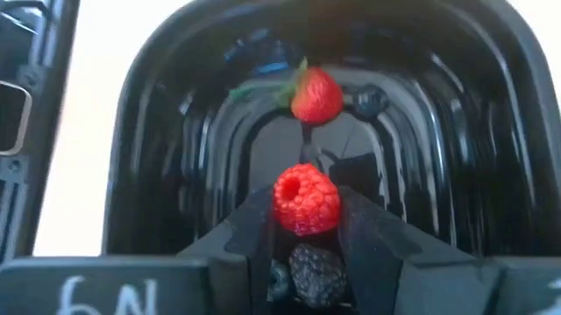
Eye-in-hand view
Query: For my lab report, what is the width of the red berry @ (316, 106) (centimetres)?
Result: ~2.2 centimetres
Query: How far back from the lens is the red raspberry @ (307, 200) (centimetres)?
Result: ~9.5 centimetres
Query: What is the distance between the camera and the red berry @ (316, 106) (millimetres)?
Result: ~128 millimetres
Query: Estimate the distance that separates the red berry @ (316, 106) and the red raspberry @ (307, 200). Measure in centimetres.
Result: ~5.1 centimetres
